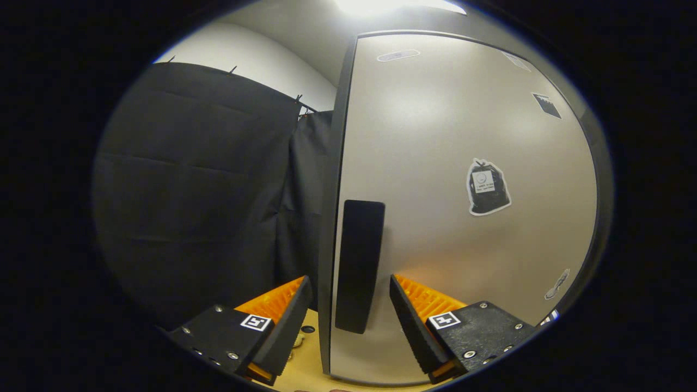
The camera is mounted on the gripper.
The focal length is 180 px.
<question>Depth check: which is nearer the camera, the surface at (260,226) or the surface at (348,68)?</question>
<answer>The surface at (348,68), by the look of it.</answer>
<question>The surface at (358,69) or the surface at (435,251), farther from camera?</question>
<answer>The surface at (358,69) is more distant.</answer>
<question>If I'm looking through this camera, how far away is the surface at (481,277) (cm)?</question>
<answer>Its depth is about 11 cm.</answer>
<question>Work out how far the surface at (347,111) is from the camera's viewpoint. Give it in cm.</question>
<answer>It's about 17 cm away.</answer>
<question>What depth would a depth sensor at the camera report for the surface at (402,212) (cm)?</question>
<answer>Around 15 cm.</answer>
